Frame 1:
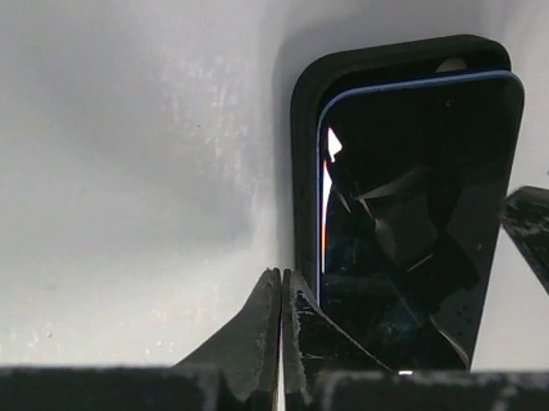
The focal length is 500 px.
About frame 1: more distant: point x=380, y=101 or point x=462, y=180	point x=462, y=180
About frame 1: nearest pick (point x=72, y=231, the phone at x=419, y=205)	point x=72, y=231
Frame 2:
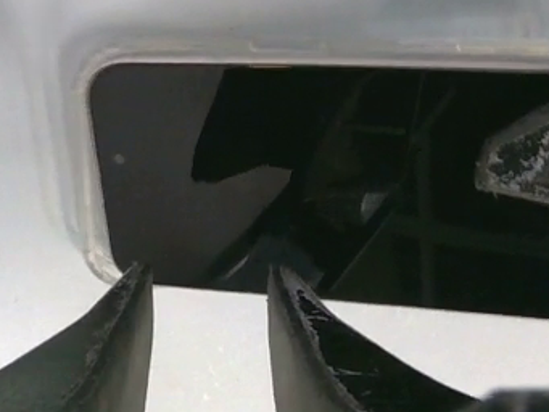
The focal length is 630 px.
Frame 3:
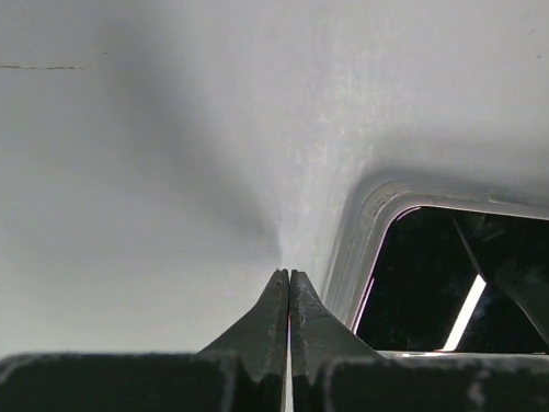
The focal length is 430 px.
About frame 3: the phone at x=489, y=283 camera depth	0.166 m
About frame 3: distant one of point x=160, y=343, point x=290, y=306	point x=160, y=343
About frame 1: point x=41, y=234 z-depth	0.134 m
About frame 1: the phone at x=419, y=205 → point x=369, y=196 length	0.019 m
